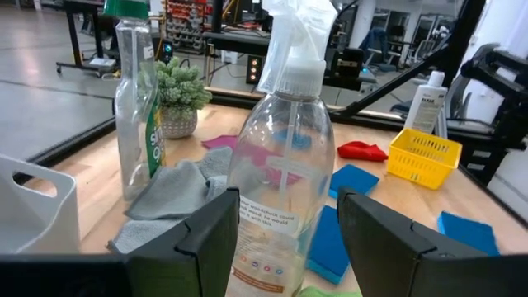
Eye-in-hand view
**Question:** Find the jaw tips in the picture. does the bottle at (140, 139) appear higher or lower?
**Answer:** higher

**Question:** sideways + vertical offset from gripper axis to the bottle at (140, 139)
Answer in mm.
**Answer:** 158 millimeters to the left; 38 millimeters down

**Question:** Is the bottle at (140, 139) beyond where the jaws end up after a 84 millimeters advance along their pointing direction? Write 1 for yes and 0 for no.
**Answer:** 1

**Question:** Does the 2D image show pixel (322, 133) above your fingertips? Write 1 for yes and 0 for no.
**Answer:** 1

